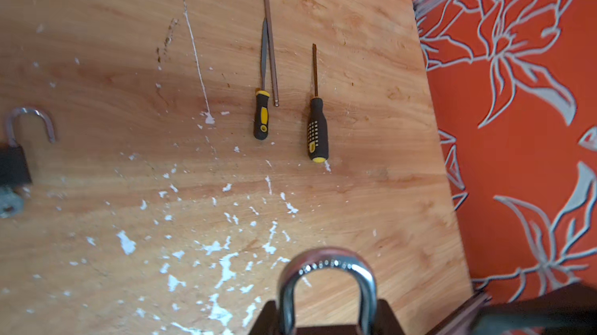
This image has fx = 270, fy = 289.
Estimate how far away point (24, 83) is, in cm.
22.0
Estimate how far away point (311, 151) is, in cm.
37.6
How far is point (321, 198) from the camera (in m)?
0.392
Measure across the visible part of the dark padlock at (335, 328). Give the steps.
Real size ≈ 2.6 cm
Opposite edges: (277, 328), (373, 328)
Size in pixels = 373 − 277 = 96 px
